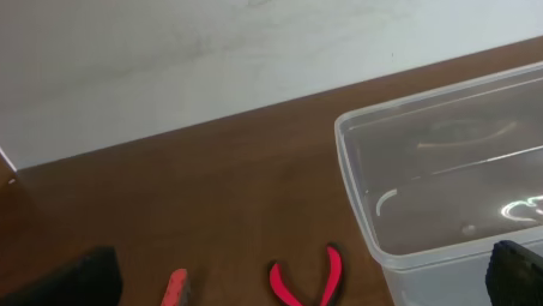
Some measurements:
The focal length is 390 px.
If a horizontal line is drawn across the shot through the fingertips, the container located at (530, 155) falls above it.
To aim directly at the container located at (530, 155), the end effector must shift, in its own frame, down.
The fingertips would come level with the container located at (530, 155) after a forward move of 28.9 cm.
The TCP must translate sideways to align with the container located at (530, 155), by 24.0 cm to the right.
